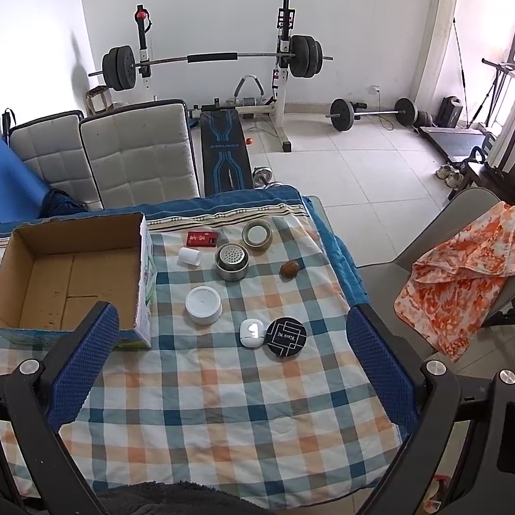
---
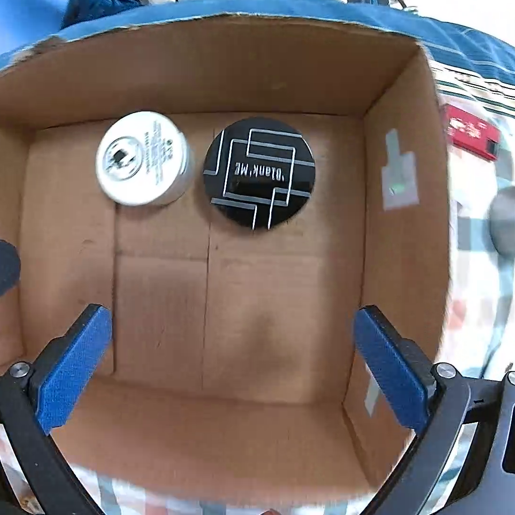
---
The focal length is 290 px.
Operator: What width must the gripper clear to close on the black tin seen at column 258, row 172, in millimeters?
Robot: 74 millimeters
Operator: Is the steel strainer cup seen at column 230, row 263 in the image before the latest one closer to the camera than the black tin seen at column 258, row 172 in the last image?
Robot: no
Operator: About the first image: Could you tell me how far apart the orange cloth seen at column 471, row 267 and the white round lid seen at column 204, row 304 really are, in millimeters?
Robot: 731 millimeters
